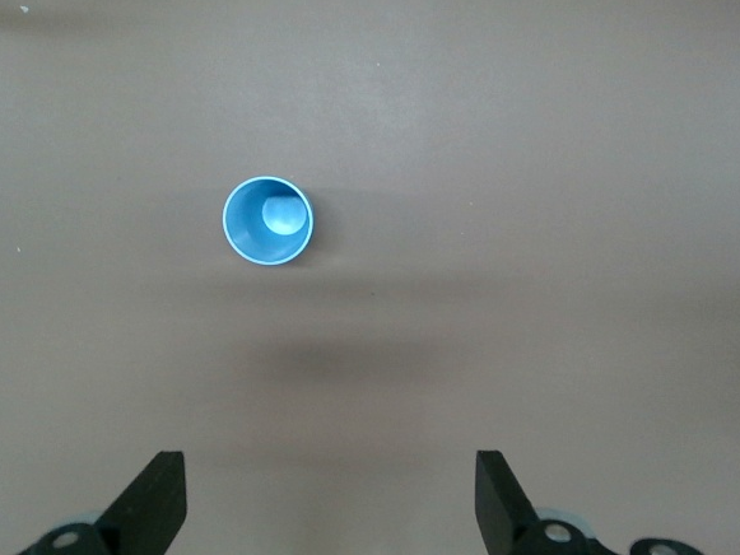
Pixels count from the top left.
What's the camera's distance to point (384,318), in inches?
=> 22.2 in.
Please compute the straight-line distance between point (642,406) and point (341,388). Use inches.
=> 14.3 in.
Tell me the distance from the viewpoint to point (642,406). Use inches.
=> 23.5 in.
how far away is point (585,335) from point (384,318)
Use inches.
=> 9.3 in.
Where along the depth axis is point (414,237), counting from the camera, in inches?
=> 21.4 in.
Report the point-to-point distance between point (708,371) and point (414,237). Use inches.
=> 15.4 in.
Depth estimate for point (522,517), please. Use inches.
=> 4.5 in.
